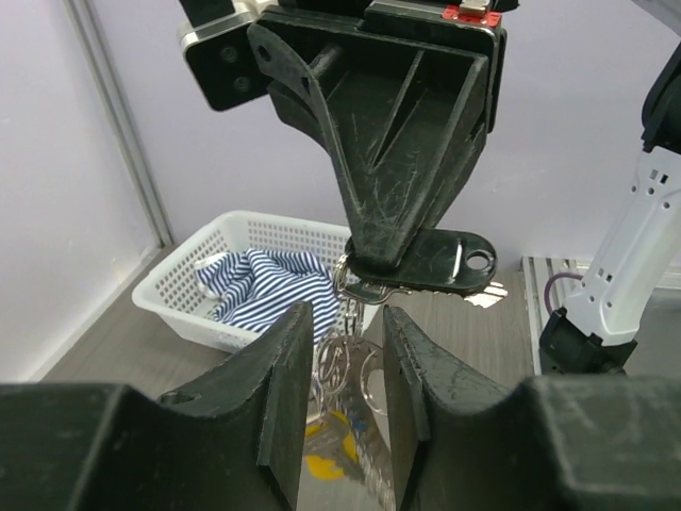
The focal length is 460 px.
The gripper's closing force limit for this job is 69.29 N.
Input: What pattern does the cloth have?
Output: The cloth has blue and white stripes.
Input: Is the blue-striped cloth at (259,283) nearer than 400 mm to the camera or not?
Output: no
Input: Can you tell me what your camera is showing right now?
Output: I see my dark gripper fingers in front of a bunch of keys on metal rings hanging from a black mechanical part, with a white basket holding a cloth behind them and a white robot arm part on the right.
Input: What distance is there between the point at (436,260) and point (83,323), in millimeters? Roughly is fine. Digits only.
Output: 812
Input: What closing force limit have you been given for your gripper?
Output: 69.29 N
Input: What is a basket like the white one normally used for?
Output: It is normally used for holding or storing things.
